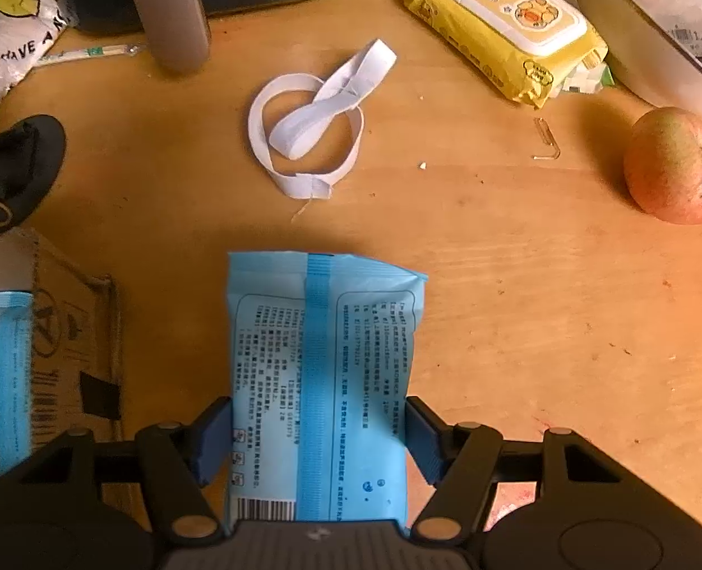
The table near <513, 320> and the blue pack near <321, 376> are 12 centimeters apart.
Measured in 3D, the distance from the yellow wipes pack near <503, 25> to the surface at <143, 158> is 23 centimeters.
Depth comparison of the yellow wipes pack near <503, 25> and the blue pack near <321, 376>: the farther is the yellow wipes pack.
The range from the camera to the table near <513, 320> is 20 centimeters.
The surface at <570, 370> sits 20 centimeters from the camera.
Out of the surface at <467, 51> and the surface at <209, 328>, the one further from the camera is the surface at <467, 51>.
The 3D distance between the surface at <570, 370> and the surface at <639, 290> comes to 8 centimeters.
